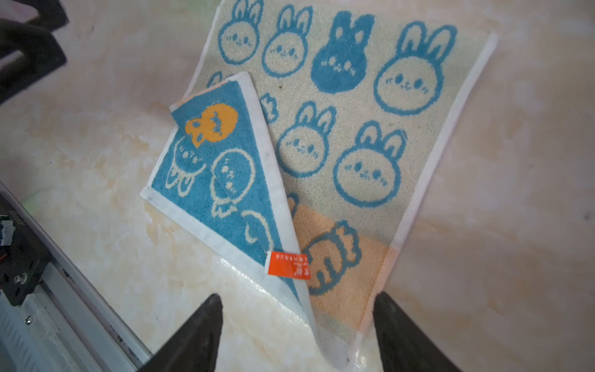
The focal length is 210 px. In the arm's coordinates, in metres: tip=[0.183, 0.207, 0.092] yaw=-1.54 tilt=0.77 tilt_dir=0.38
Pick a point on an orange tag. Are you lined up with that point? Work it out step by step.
Orange tag: at (288, 265)
Where the gripper would land, going straight down: (324, 277)
Offset right in the picture ≈ -0.019 m
Offset up in the picture ≈ 0.011 m
Picture right, in the arm's axes = (cos(yaw), sin(yaw)) = (cos(-1.54), sin(-1.54)) = (0.031, -1.000)
Picture up, in the arm's axes = (-sin(yaw), cos(yaw)) = (1.000, 0.031)
Move = offset right × picture right + offset up × picture up = -0.019 × (0.031, -1.000) + 0.011 × (1.000, 0.031) = (0.010, 0.019) m
Goal = tip + move = (0.183, 0.207) + (0.010, 0.019) = (0.193, 0.226) m
Length of the move = √(0.010² + 0.019²) = 0.021 m
Lined up (within 0.02 m)? 0.021 ≥ 0.02, so no
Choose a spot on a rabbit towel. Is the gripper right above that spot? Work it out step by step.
Rabbit towel: at (364, 81)
Where the gripper would land, going straight down: (324, 277)
Offset right in the picture ≈ 0.043 m
Offset up in the picture ≈ 0.153 m
Picture right, in the arm's axes = (cos(yaw), sin(yaw)) = (cos(-1.54), sin(-1.54)) = (0.031, -1.000)
Picture up, in the arm's axes = (-sin(yaw), cos(yaw)) = (1.000, 0.031)
Move = offset right × picture right + offset up × picture up = 0.043 × (0.031, -1.000) + 0.153 × (1.000, 0.031) = (0.154, -0.038) m
Goal = tip + move = (0.183, 0.207) + (0.154, -0.038) = (0.337, 0.169) m
Length of the move = √(0.154² + (-0.038)²) = 0.159 m
Lined up (within 0.02 m)? 0.159 ≥ 0.02, so no
